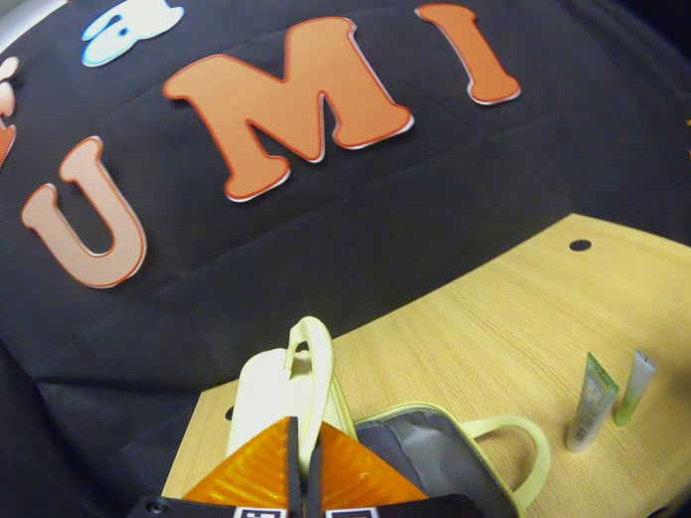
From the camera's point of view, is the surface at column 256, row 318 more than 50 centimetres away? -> no
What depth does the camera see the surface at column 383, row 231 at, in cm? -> 26.9 centimetres
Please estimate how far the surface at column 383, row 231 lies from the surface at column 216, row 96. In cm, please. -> 18.4 centimetres
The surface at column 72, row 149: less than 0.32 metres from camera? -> yes
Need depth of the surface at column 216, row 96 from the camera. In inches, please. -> 7.9 inches
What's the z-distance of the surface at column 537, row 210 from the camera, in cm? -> 30.0 centimetres
